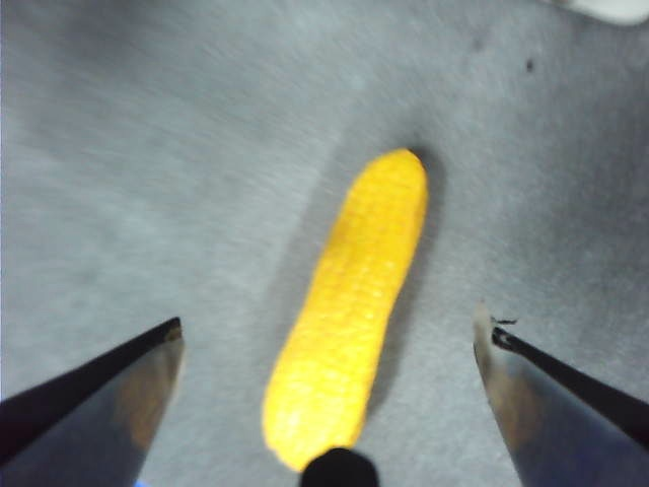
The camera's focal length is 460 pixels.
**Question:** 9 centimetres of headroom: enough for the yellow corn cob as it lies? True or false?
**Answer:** True

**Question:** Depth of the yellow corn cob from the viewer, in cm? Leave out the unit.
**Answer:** 17.4

